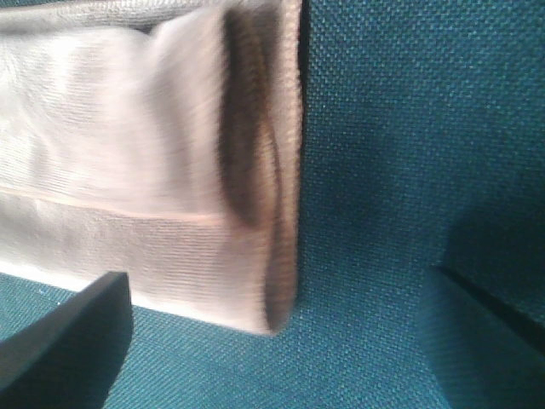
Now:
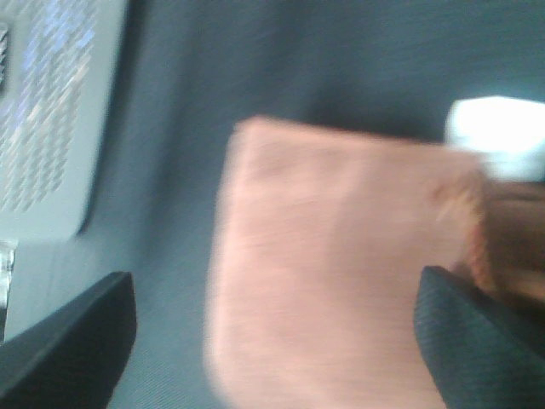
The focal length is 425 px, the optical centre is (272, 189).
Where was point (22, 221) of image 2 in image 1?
out of view
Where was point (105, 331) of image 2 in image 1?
on the gripper
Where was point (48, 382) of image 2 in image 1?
on the gripper
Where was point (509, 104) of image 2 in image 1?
out of view
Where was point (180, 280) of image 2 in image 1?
out of view
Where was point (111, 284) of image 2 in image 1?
on the gripper
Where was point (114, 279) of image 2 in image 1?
on the gripper
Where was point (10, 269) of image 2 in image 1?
out of view
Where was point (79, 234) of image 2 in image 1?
out of view
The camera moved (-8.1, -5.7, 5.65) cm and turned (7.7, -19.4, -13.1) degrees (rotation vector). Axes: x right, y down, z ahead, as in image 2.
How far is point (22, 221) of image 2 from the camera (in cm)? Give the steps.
Same point in image 1: out of view, so can't triangulate
Depth ≈ 34.5 cm
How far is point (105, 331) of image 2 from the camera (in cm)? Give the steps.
Same point in image 1: it moves with the camera, so can't triangulate
Depth ≈ 10.0 cm
